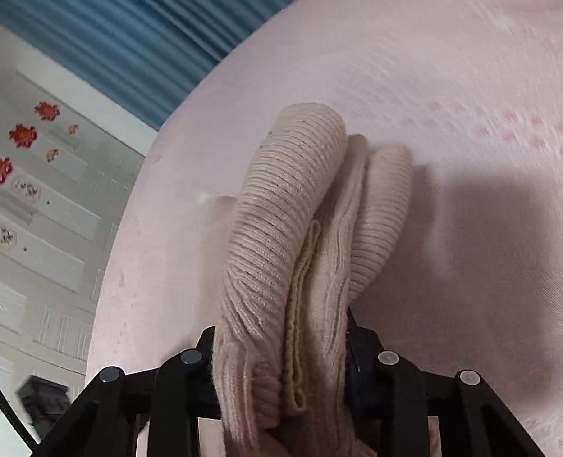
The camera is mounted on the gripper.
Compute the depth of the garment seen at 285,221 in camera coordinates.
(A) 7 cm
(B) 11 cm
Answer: (B) 11 cm
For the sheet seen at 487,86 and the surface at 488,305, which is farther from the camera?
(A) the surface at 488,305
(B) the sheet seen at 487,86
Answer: (B) the sheet seen at 487,86
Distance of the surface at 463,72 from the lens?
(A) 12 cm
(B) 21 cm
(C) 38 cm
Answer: (B) 21 cm
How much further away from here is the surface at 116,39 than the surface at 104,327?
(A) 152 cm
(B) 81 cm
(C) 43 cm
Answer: (B) 81 cm
